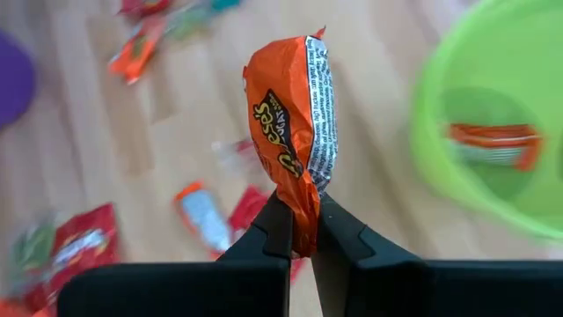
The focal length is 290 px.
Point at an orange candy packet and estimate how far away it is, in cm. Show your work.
Position in the image: (288, 76)
Edge pixels: (282, 39), (309, 254)
Size in pixels = sqrt((309 - 282)^2 + (254 - 39)^2) = 217 px
Actual size: about 6.9 cm
Depth = focal length * actual size / size in pixels = 290 * 6.9 / 217 = 9.2 cm
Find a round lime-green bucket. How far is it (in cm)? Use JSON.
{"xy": [491, 83], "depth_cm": 25.4}
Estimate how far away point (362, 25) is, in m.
0.293
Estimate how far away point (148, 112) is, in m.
0.318
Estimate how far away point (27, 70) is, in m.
0.337
